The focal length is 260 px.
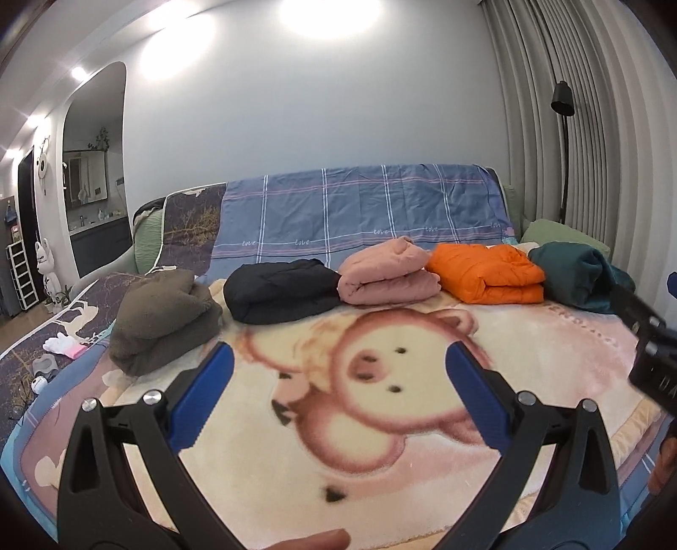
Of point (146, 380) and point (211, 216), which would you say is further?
point (211, 216)

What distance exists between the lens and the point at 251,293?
0.49 meters

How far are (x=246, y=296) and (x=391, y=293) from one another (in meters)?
0.31

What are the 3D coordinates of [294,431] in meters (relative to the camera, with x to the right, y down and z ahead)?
(-0.055, 0.205, 0.281)

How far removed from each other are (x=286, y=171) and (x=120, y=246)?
238.2 cm

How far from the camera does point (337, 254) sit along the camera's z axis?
1.15m

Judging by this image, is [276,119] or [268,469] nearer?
[268,469]

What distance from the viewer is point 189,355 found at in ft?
1.43

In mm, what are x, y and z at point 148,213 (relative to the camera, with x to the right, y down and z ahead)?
(-1176, -347, 1272)

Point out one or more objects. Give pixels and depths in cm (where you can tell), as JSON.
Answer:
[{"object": "bear-print blanket", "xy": [380, 444], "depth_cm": 25.5}, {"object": "blue plaid sheet", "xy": [360, 207], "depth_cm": 124.8}, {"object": "black floor lamp", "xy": [562, 100]}, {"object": "green pillow", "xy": [562, 234]}]

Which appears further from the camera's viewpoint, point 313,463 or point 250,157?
point 250,157

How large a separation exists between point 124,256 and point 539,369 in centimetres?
184.2

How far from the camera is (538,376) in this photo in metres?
0.28

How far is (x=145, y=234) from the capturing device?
4.154 ft

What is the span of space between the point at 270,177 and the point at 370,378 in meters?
1.21

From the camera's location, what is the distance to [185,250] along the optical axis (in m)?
1.22

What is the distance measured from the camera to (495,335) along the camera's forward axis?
1.319ft

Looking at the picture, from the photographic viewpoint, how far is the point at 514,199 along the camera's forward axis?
4.326 feet
